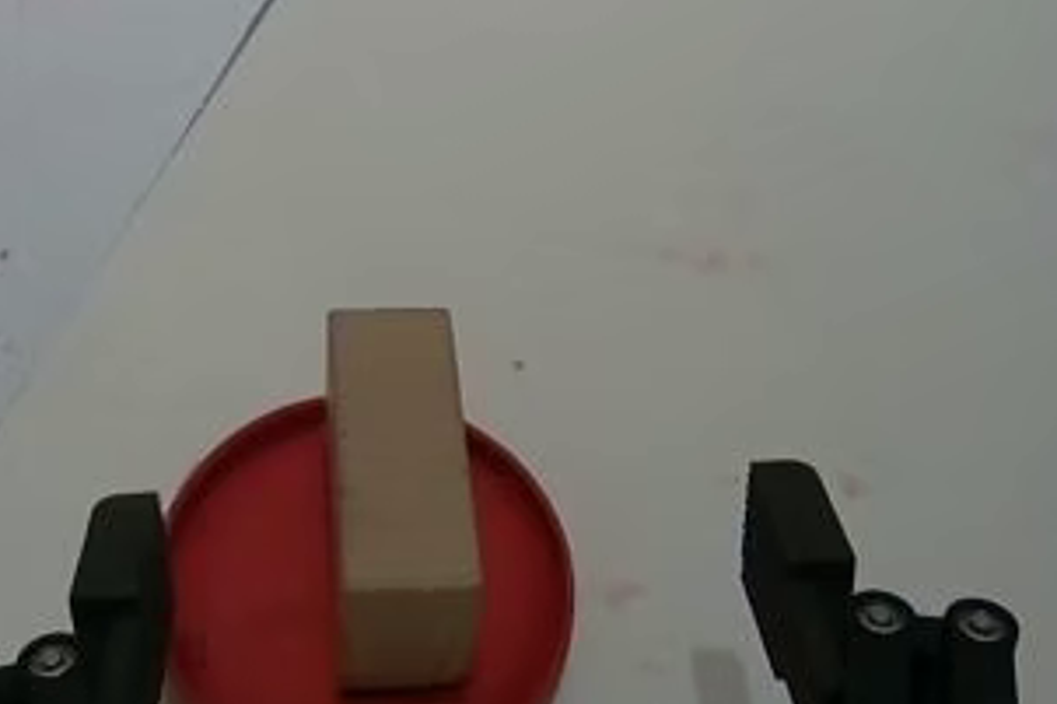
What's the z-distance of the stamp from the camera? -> approx. 20.0cm
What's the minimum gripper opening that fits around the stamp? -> approx. 2.0cm
